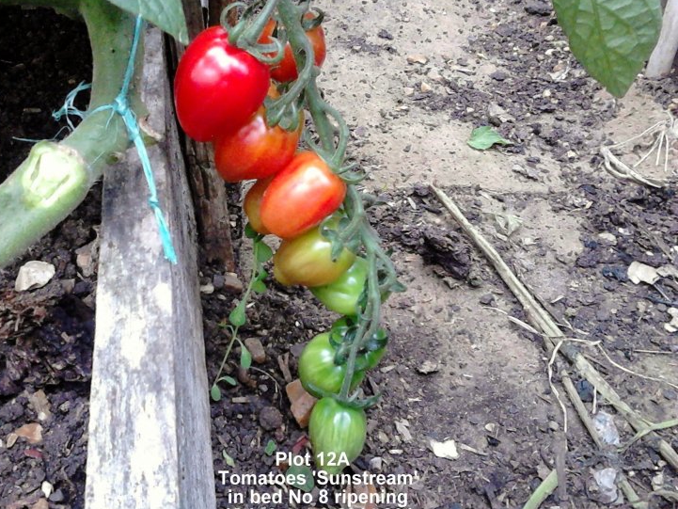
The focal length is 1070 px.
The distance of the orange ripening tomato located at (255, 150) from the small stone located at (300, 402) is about 14.7 centimeters.
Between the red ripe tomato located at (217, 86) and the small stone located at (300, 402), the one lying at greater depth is the small stone.
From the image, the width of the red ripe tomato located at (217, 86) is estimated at 3.7 centimeters.
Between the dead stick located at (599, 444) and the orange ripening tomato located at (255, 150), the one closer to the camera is the orange ripening tomato.
